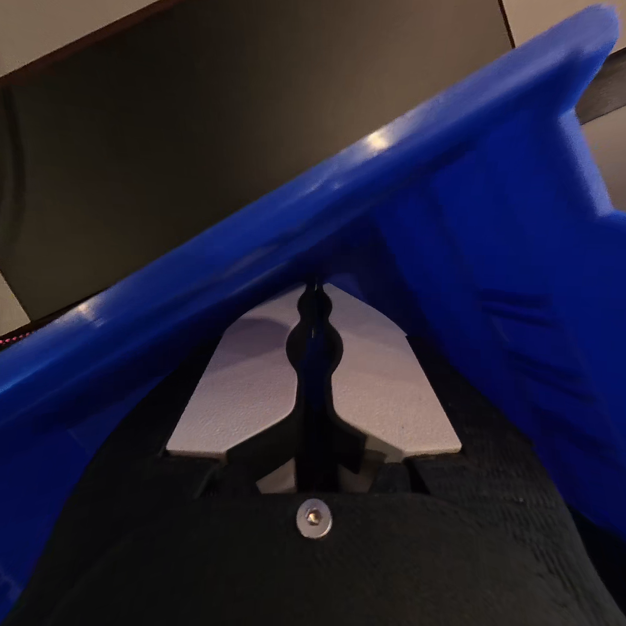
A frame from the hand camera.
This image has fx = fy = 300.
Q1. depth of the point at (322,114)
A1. 13.5 cm

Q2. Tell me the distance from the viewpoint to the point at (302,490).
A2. 16.2 cm

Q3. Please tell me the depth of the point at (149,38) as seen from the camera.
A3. 12.8 cm

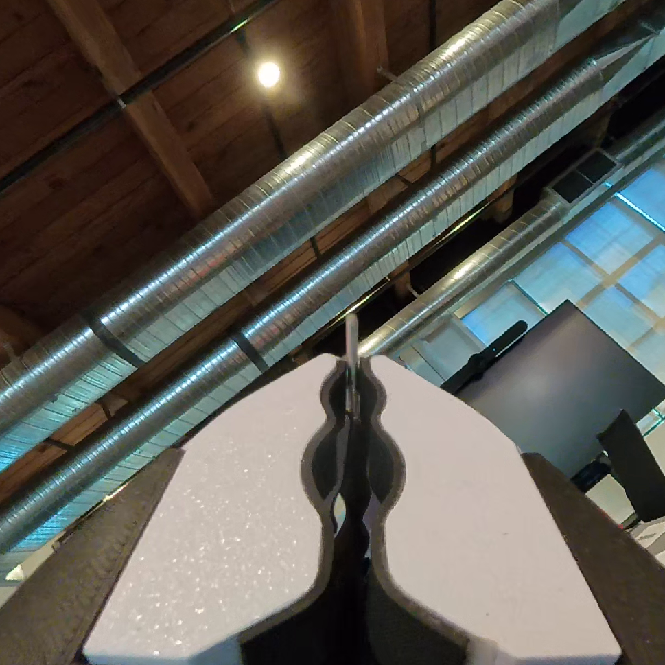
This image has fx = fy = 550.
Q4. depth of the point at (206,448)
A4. 9.5 cm

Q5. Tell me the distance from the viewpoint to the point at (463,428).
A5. 10.0 cm

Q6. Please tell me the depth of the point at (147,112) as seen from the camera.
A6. 252.3 cm

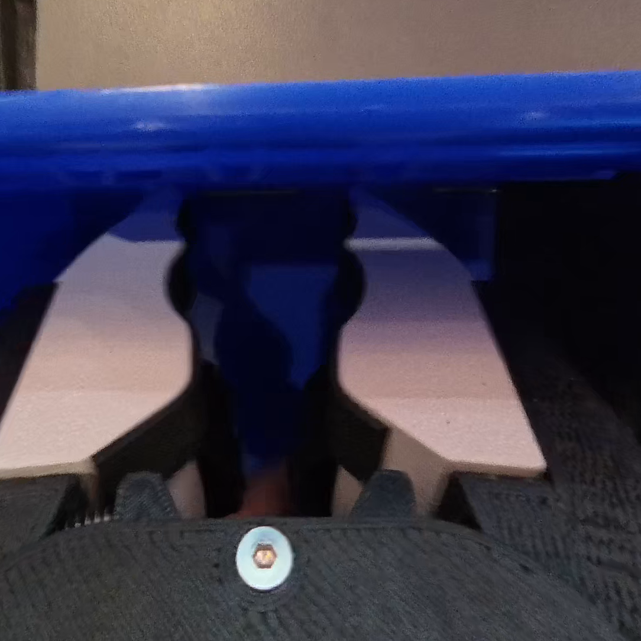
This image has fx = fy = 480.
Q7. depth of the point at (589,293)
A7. 10.5 cm

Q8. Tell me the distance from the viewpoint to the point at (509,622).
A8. 5.4 cm

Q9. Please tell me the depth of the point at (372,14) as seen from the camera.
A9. 12.7 cm

